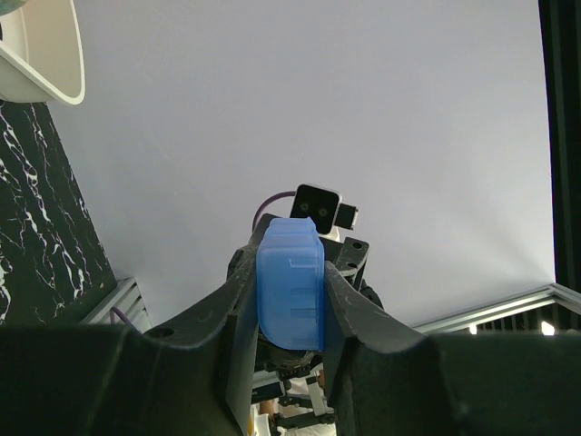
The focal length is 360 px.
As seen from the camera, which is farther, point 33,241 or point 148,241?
point 148,241

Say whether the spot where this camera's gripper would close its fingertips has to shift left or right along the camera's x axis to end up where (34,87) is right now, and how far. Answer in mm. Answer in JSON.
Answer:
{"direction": "left", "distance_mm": 320}

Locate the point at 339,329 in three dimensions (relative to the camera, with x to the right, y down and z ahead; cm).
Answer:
(1.0, 2.3, 7.7)

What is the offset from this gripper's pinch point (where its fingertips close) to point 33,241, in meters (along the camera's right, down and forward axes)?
(-0.342, 0.007, 0.317)

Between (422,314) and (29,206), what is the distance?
787 mm

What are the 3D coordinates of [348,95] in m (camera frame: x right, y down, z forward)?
(0.110, -0.246, 0.693)

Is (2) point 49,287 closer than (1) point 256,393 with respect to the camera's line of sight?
Yes

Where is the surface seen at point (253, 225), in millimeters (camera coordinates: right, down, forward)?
(-74, 9, 693)

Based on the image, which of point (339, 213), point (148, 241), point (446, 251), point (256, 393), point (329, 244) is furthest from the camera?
point (256, 393)

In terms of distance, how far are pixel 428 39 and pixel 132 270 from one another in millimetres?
753

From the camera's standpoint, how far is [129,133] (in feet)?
2.20

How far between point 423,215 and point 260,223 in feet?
1.84

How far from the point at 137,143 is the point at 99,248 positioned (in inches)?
8.19

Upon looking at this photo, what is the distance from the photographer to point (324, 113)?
0.70m

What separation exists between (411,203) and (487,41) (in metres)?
0.35

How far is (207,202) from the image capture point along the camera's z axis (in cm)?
71.8

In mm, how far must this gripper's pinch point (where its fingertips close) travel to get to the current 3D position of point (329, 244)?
159

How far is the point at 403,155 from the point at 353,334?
0.71 meters

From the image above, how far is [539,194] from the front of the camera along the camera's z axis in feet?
2.57

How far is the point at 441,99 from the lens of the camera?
0.71 m

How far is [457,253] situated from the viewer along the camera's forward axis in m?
0.80

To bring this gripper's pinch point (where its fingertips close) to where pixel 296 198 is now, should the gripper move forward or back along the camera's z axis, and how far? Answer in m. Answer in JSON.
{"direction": "forward", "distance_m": 0.188}

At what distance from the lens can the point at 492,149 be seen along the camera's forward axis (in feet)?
2.45

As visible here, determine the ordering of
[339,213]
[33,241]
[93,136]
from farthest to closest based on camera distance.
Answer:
1. [93,136]
2. [33,241]
3. [339,213]

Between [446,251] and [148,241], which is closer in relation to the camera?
[148,241]

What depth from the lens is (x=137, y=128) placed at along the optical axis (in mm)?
670

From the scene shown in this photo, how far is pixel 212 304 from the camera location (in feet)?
0.30
